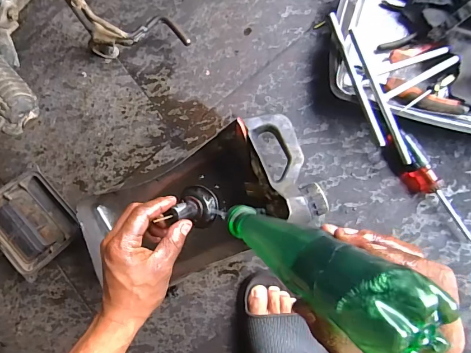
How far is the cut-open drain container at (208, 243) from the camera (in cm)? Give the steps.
Opposite edges: (88, 252), (303, 158)
Real size ≈ 34.8 cm
Size in pixels = √((303 − 88)² + (252 − 158)²) = 235 px
Focal length ≈ 350 px
Depth = focal length × real size ÷ size in pixels = 350 × 34.8 ÷ 235 = 51.8 cm
